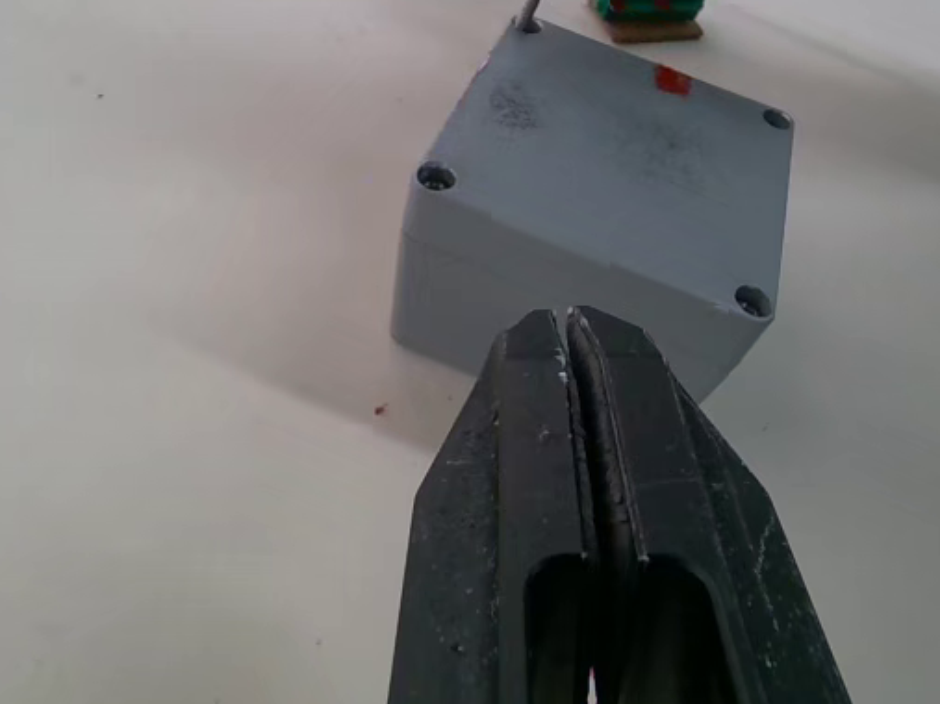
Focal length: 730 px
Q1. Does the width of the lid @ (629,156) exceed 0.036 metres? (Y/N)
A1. Y

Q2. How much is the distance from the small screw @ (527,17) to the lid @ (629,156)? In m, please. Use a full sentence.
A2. The lid @ (629,156) lies at a distance from the small screw @ (527,17) of about 0.038 metres.

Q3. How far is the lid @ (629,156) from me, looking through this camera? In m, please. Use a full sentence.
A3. From the look of it, the lid @ (629,156) is 0.147 metres from the camera.

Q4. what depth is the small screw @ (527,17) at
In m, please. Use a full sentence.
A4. The scene depth at the small screw @ (527,17) is 0.156 metres.

